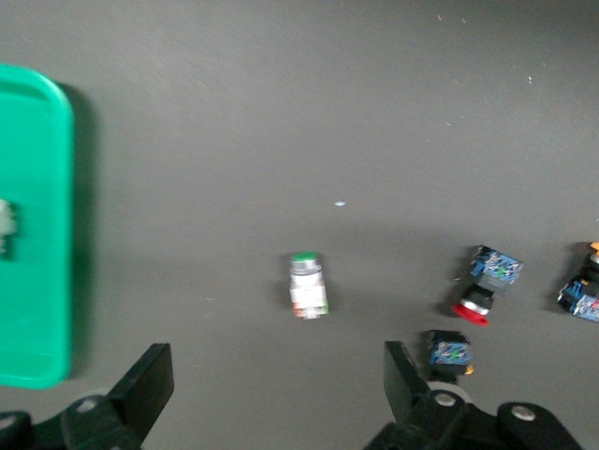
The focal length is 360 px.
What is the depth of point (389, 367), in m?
0.141
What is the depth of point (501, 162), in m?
0.363
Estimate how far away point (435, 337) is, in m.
0.396
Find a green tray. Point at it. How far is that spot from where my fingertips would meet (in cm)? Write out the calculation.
Where the fingertips would meet: at (279, 366), depth ≈ 16.4 cm
Green tray: at (36, 116), depth ≈ 35.3 cm
Forward = object depth - fingertip depth = 35.3 - 16.4 = 18.9 cm
Right of the fingertips ≈ -25.1 cm
Down from the fingertips ≈ -17.2 cm
Total distance = √(forward² + right² + down²) = √(18.9² + (-25.1)² + (-17.2)²) = 35.8 cm
